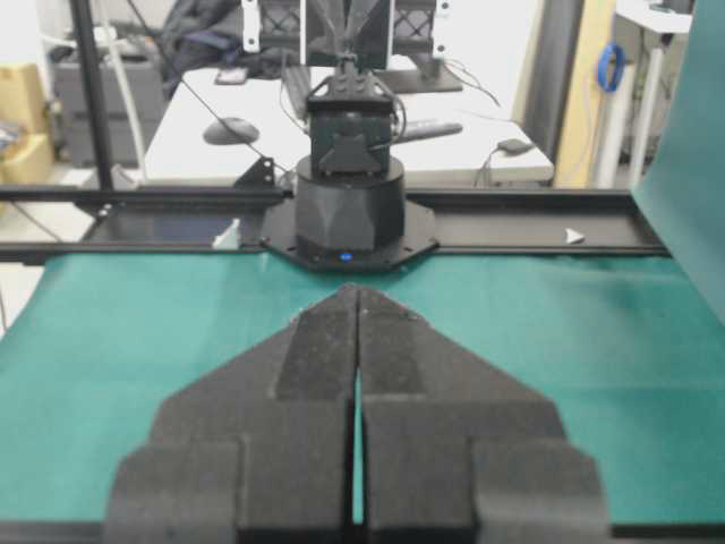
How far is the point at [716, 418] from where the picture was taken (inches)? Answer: around 23.1 in
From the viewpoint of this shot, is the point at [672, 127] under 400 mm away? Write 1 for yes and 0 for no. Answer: 0
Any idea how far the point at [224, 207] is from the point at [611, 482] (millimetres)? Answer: around 585 mm
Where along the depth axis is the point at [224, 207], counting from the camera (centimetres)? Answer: around 93.1 cm
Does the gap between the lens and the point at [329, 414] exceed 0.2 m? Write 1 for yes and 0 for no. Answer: 0
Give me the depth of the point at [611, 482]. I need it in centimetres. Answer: around 52.5 cm
